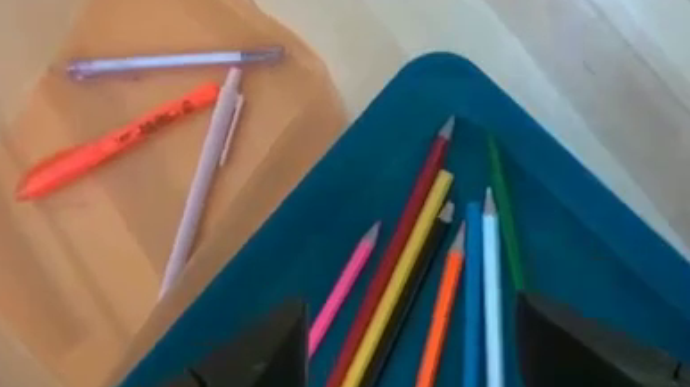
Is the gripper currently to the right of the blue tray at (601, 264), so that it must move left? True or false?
False.
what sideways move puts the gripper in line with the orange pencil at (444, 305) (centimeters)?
3.1 cm right.
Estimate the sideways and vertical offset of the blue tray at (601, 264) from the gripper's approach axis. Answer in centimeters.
9.9 cm right, 5.6 cm down.
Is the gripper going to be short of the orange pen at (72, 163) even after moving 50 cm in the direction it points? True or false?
False.
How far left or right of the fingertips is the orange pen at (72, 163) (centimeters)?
17.0 cm left.
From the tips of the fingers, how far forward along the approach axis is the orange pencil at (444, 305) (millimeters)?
Around 140 mm.
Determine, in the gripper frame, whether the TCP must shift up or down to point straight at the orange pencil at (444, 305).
Down.
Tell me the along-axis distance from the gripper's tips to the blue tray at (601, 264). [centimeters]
Around 13.7 cm.
